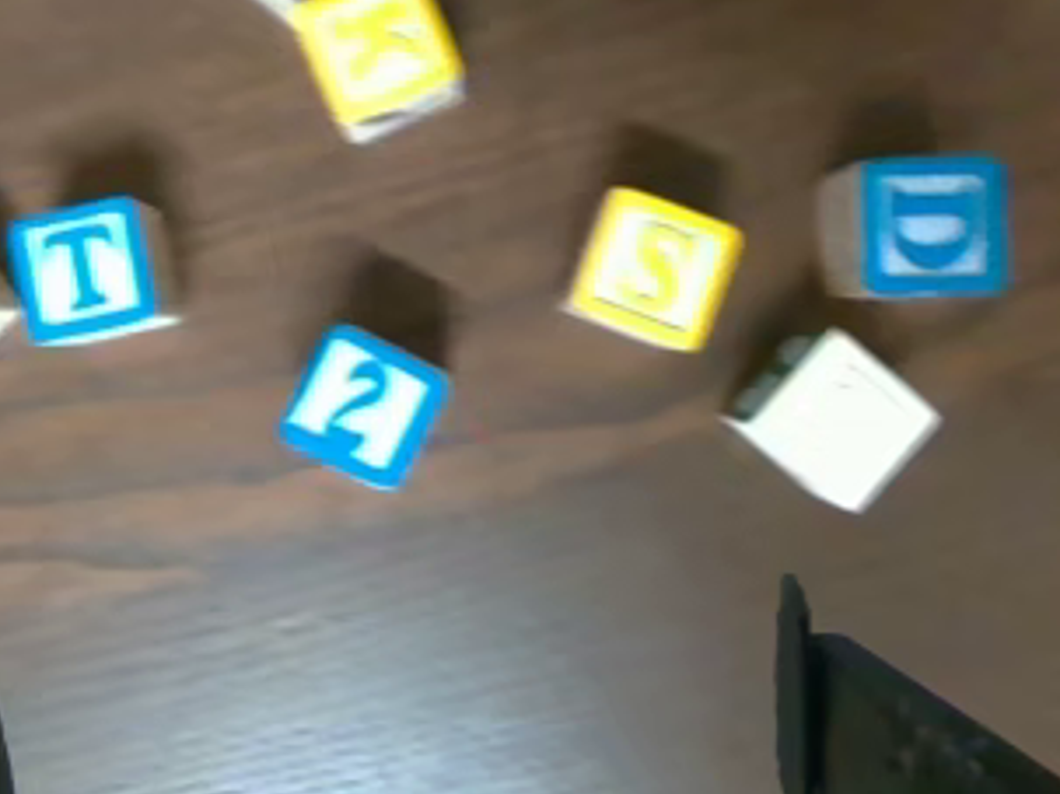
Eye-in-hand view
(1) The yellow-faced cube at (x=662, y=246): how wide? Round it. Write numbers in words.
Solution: Three centimetres
